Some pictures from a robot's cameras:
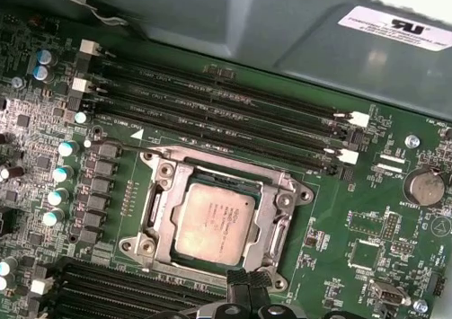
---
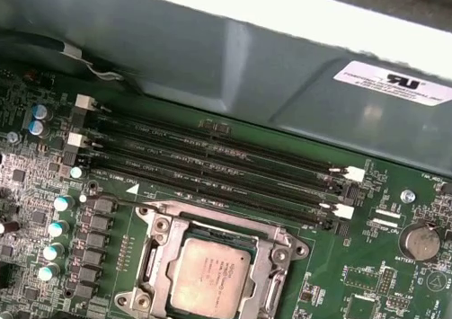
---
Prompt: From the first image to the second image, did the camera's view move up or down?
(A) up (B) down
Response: A

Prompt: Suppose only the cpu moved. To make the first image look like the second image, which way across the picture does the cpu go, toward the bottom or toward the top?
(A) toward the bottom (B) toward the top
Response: A

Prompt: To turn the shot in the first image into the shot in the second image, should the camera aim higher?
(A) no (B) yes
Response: B

